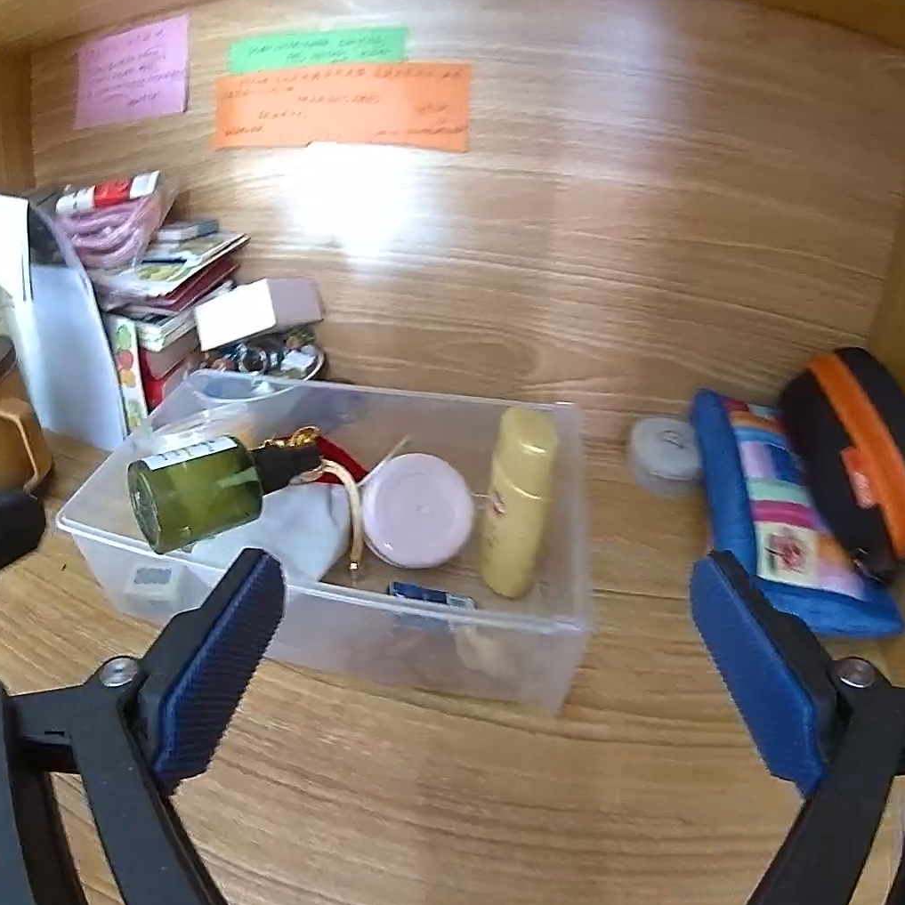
**Edge to edge, how wide is the yellow bottle in m?**
0.030 meters

**How far from the camera would you say the yellow bottle is?
(A) 0.977 meters (B) 1.912 meters (C) 0.499 meters (D) 0.255 meters**
(D) 0.255 meters

